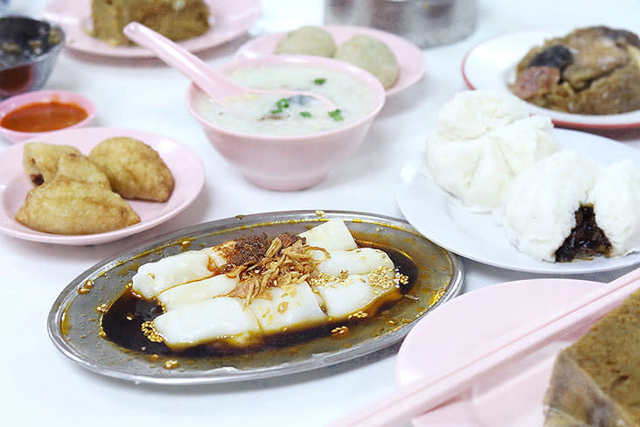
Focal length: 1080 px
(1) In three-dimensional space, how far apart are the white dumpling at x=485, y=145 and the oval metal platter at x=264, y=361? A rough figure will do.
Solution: The oval metal platter at x=264, y=361 lies at a distance from the white dumpling at x=485, y=145 of about 201 millimetres.
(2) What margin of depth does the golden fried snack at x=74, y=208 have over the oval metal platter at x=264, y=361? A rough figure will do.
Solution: Seen from the camera, the golden fried snack at x=74, y=208 lies further off than the oval metal platter at x=264, y=361 by about 83 millimetres.
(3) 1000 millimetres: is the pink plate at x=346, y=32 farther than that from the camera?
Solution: no
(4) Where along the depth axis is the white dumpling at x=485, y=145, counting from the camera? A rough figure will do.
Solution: The camera is separated from the white dumpling at x=485, y=145 by 646 millimetres.
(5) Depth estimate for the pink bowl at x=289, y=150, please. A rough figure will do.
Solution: In camera coordinates, the pink bowl at x=289, y=150 has a depth of 654 millimetres.
